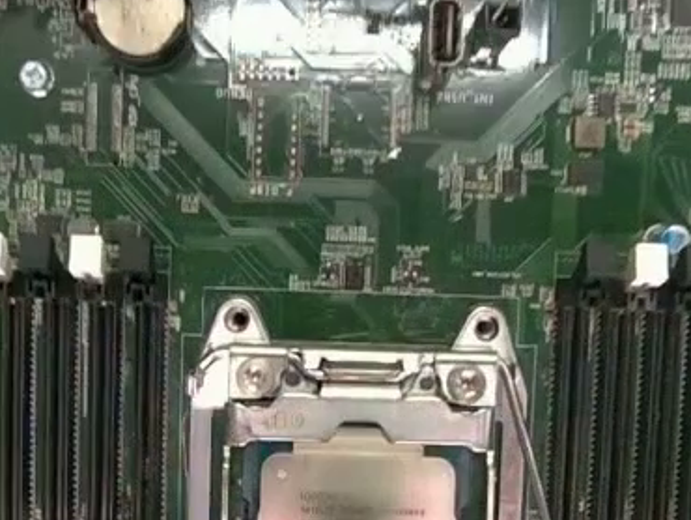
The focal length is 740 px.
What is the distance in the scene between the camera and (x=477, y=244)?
17.2cm

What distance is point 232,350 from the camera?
6.48 inches

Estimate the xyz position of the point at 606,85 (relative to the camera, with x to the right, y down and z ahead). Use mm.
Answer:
(59, -39, 175)

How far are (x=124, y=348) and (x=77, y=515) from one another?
40 millimetres

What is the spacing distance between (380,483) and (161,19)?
11.2 centimetres

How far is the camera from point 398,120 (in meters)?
0.17

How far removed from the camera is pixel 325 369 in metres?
0.16

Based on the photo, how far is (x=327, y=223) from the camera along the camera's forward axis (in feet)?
0.56

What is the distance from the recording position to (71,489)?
0.537 ft

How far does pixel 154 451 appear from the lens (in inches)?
6.50

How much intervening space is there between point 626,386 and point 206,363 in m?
0.10

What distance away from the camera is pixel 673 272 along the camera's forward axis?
160 millimetres

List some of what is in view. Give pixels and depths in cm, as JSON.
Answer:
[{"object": "thin latch lever", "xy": [538, 492], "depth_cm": 16.7}, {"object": "motherboard", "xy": [282, 159], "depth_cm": 17.1}, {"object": "cpu", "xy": [350, 505], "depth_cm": 16.0}]

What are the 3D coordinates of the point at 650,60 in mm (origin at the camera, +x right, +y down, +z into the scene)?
(70, -45, 175)

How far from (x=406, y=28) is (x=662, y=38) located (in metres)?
0.06
